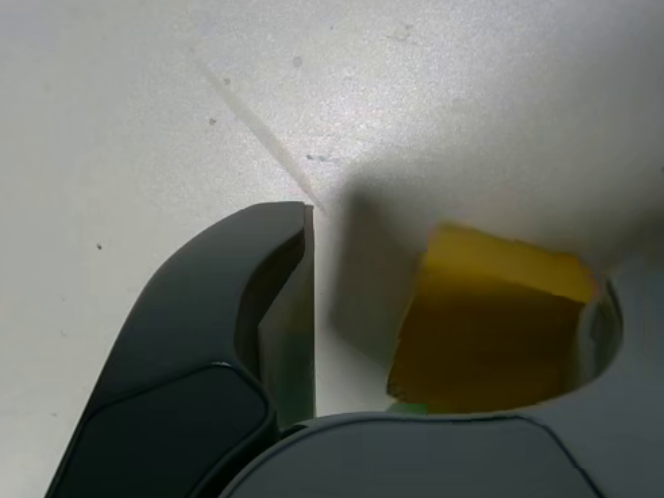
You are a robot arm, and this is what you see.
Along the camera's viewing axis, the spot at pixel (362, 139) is 6.4 inches out.
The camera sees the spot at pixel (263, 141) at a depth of 6.7 inches.
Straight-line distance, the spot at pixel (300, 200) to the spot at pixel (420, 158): 1.6 inches.
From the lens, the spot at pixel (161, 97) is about 7.0 inches away.
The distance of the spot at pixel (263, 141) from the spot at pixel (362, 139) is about 1.3 inches.
